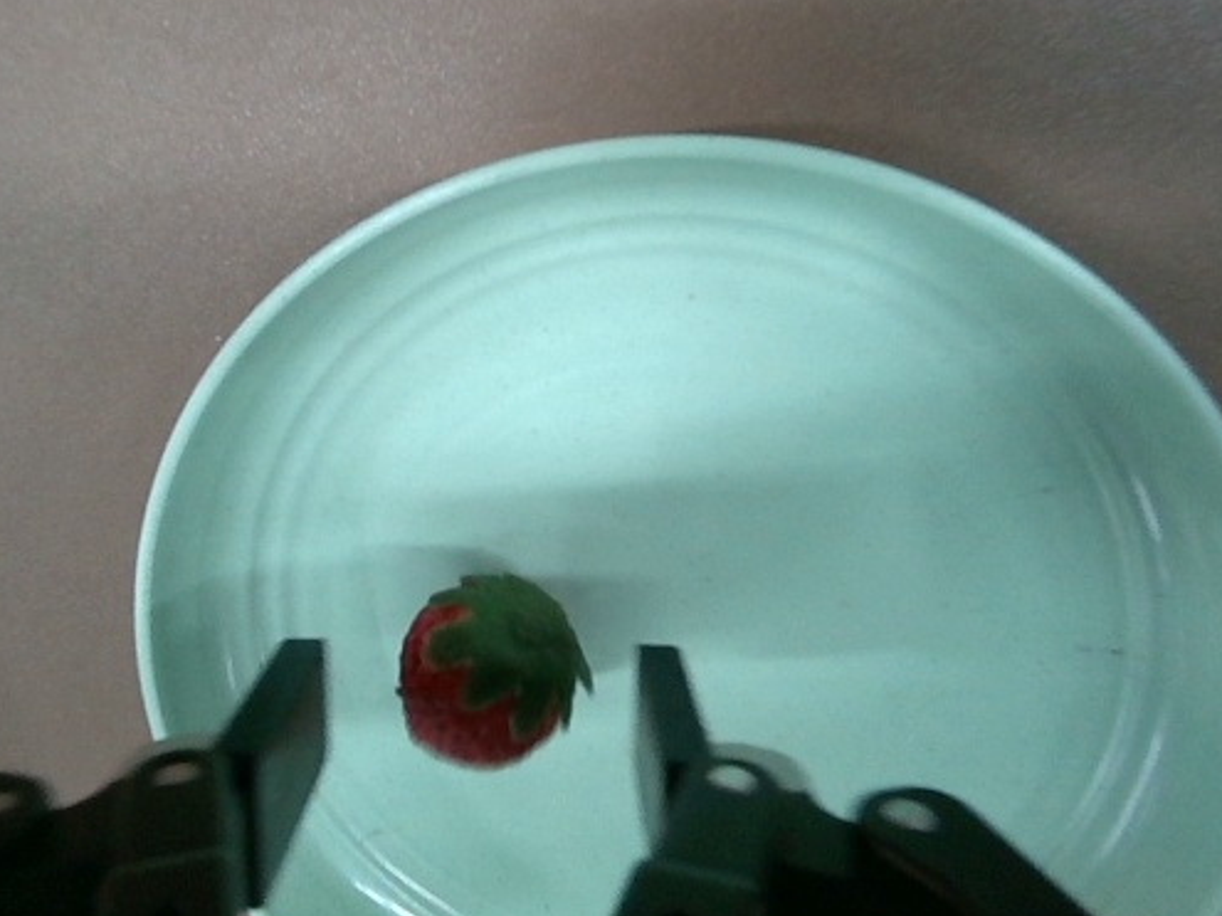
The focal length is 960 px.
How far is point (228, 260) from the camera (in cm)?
19.3
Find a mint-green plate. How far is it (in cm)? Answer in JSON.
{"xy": [808, 423], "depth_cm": 17.7}
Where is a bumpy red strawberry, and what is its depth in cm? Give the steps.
Location: (490, 657)
Edges: (405, 712), (570, 629)
Size in the image = sqrt((570 - 405)^2 + (712 - 629)^2) = 185 px
Actual size: about 3.5 cm
Depth = focal length * actual size / size in the image = 960 * 3.5 / 185 = 18.2 cm
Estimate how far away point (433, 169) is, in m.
0.182
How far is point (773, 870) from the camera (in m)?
0.102
